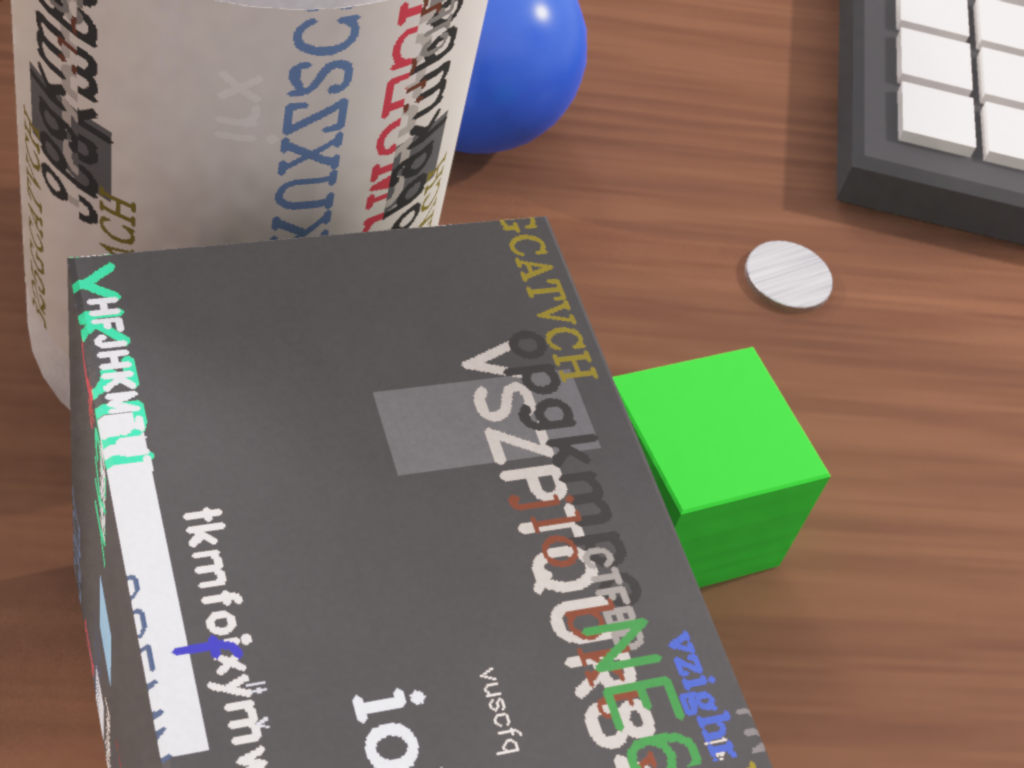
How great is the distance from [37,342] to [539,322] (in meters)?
0.110

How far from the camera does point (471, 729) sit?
18.7cm

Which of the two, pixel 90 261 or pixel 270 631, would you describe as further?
pixel 90 261

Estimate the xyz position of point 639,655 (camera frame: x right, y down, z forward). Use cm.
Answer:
(1.5, 3.2, 19.7)

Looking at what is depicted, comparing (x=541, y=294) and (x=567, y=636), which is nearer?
(x=567, y=636)

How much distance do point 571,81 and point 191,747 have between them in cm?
18.9

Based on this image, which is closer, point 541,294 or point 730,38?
point 541,294

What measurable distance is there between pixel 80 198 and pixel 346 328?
5.7 centimetres

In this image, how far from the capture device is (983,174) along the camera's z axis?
0.359m

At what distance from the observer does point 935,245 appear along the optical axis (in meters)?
0.363

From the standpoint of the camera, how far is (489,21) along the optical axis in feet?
1.054

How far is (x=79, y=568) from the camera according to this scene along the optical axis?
26.3cm

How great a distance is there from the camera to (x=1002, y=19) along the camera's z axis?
39.0 centimetres

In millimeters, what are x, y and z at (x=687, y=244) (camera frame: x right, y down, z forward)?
(36, -29, 349)

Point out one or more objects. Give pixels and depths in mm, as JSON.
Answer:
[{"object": "coin", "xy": [788, 276], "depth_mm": 346}]

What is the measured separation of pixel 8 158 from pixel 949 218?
195 millimetres

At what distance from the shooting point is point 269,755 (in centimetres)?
18.0

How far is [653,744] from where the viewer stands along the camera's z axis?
0.190 meters
